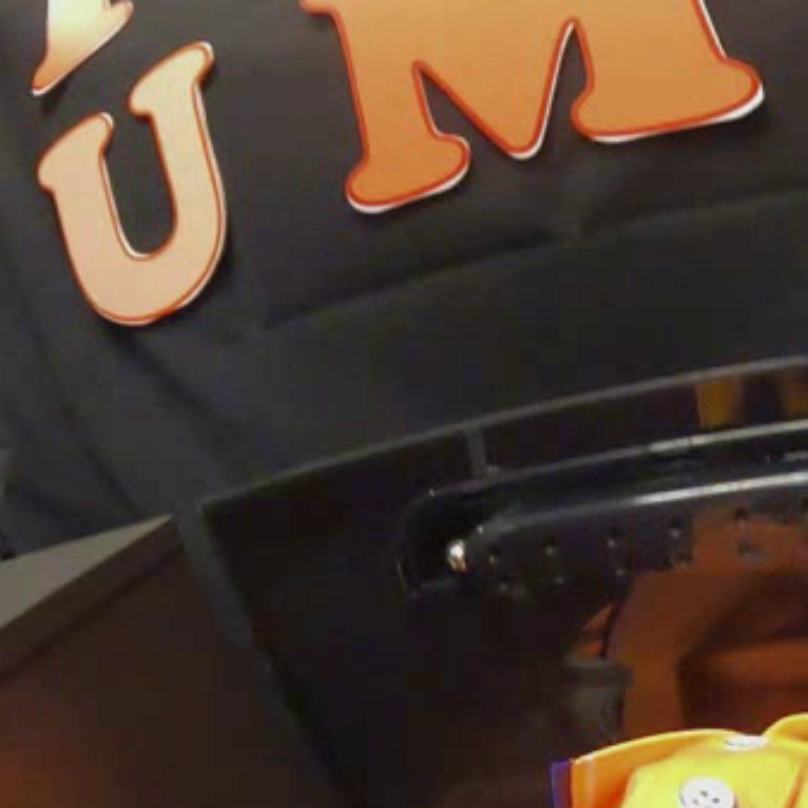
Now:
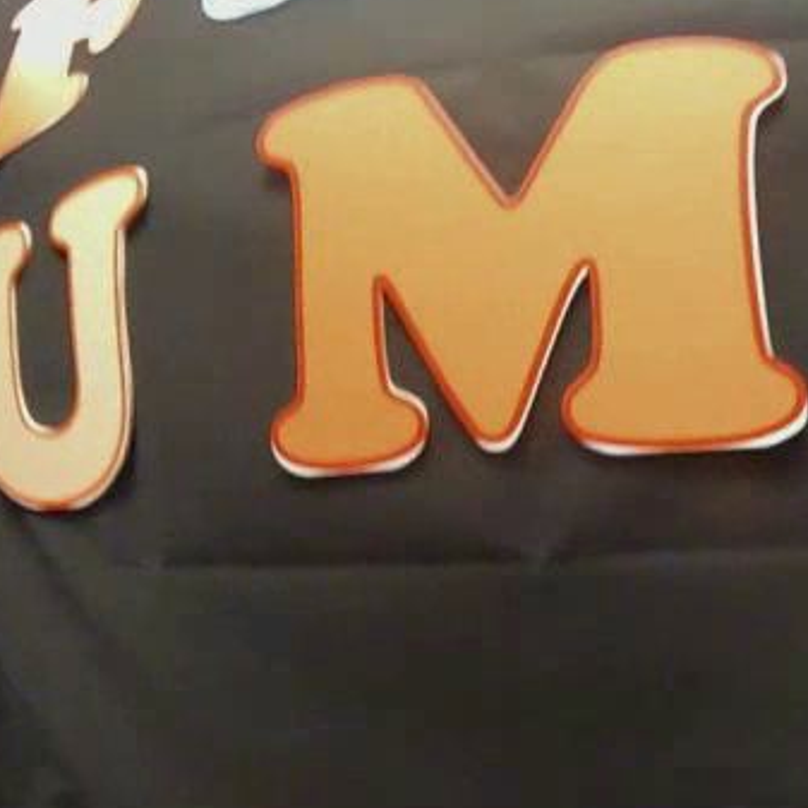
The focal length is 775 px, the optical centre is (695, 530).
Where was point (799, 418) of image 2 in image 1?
[757, 95]
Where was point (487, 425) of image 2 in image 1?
[516, 141]
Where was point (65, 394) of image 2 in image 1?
[164, 220]
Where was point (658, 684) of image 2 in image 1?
[689, 324]
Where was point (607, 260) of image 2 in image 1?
[587, 16]
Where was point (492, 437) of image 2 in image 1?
[521, 148]
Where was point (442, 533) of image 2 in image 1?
[491, 232]
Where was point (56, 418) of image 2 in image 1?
[156, 241]
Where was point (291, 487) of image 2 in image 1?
[366, 228]
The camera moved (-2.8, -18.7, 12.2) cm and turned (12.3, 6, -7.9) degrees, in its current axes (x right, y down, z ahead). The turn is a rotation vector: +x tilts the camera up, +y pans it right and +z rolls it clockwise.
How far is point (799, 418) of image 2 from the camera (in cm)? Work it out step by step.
In image 1: (757, 95)
Lens distortion: too large to triangulate
Depth by eye ≈ 49.4 cm
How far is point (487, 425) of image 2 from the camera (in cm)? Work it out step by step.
In image 1: (516, 141)
Lens distortion: too large to triangulate
Depth by eye ≈ 49.5 cm
